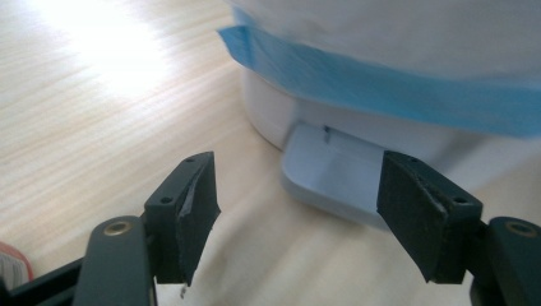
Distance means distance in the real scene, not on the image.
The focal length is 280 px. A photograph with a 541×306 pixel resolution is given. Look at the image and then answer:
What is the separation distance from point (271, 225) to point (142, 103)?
0.113 metres

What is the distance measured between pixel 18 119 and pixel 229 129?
0.121 m

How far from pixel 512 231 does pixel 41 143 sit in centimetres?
20.4

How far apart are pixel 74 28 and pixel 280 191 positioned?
0.203 metres

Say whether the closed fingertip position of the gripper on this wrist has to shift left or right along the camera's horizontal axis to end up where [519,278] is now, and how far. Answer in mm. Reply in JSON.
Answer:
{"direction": "right", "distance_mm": 36}

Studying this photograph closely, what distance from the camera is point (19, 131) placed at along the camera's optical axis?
15.5cm

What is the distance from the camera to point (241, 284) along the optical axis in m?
0.123

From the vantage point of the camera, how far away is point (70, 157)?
0.490ft

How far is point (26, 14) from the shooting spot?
212 millimetres

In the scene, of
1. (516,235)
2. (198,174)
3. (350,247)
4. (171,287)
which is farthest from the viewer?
(350,247)

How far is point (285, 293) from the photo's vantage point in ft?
0.405

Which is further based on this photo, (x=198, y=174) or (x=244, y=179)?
(x=244, y=179)

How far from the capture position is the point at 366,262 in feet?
0.446

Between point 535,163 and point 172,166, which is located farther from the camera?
point 535,163

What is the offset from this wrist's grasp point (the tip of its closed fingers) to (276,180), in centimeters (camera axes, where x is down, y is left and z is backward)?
(0.8, 0.6, -4.3)

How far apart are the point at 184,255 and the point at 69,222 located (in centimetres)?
9.5

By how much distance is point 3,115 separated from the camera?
0.160 metres

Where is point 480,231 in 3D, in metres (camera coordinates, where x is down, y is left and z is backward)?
(0.019, -0.051, -0.067)

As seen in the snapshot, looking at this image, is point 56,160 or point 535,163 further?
point 535,163

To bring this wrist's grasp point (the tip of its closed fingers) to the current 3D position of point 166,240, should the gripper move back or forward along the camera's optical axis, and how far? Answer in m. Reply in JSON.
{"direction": "back", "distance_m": 0.045}

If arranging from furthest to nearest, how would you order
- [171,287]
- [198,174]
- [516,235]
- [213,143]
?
[213,143]
[171,287]
[198,174]
[516,235]

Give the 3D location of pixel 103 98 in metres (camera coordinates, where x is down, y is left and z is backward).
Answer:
(-0.035, 0.106, -0.175)

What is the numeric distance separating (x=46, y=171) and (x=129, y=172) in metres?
0.041

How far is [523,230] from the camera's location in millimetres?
62

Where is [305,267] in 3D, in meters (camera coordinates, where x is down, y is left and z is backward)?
(0.054, -0.017, -0.131)

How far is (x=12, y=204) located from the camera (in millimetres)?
132

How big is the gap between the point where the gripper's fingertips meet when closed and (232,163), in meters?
0.055
